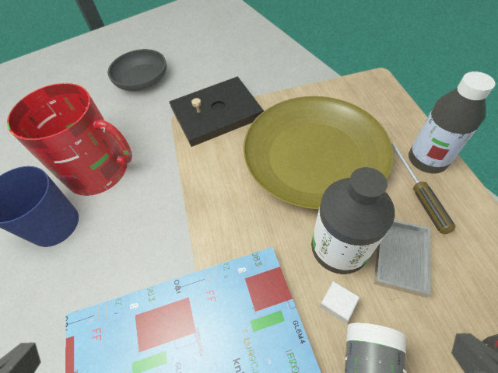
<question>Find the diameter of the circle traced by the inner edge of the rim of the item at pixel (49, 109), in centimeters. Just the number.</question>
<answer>9.2</answer>
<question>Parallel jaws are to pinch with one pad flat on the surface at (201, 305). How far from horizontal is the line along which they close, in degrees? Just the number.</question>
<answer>90</answer>
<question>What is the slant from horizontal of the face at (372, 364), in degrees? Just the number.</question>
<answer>19</answer>
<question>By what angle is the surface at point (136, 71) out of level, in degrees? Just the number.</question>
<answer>0</answer>
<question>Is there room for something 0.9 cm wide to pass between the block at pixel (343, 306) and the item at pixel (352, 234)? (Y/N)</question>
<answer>Y.</answer>
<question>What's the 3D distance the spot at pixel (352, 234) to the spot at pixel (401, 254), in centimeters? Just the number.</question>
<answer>12.5</answer>
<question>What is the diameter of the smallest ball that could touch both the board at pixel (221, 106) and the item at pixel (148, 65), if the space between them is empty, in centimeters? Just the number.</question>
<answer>5.5</answer>
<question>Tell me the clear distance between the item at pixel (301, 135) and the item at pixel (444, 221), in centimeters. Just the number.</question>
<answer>1.4</answer>
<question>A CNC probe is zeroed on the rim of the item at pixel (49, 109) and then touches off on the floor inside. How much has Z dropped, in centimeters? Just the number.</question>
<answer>11.6</answer>
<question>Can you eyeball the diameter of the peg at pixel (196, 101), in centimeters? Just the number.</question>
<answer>1.4</answer>
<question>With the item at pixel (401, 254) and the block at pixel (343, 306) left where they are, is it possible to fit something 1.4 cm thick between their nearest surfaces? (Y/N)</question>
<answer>Y.</answer>
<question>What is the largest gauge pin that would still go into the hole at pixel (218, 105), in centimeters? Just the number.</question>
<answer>2.3</answer>
